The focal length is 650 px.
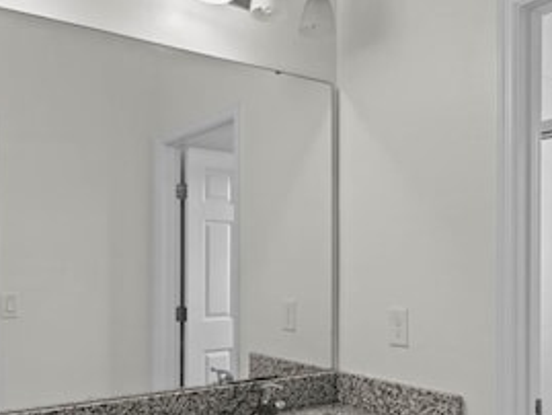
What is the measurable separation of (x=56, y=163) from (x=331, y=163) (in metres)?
0.94

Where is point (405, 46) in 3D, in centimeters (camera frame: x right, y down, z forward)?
(40, -50, 208)

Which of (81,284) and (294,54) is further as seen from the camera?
(294,54)

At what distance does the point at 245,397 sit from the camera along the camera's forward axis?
2018 mm

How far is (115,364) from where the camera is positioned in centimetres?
179

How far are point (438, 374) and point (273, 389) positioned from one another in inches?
19.5

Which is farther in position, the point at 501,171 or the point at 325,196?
the point at 325,196

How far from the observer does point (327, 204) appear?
2.25 m

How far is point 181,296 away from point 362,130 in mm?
817

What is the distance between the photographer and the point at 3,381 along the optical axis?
1600 mm

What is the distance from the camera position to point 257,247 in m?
2.17

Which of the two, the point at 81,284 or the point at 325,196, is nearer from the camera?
the point at 81,284

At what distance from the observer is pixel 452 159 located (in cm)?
189

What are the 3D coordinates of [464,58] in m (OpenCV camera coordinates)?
(0.54, -0.42, 1.89)

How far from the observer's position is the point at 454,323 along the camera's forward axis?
184 centimetres

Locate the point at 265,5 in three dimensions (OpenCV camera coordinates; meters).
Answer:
(-0.03, -0.61, 2.04)

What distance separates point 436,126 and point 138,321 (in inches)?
41.2

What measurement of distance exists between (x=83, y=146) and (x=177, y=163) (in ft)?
1.00

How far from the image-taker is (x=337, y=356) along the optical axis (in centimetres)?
221

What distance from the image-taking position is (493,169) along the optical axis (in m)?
1.78

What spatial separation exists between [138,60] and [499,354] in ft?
4.26
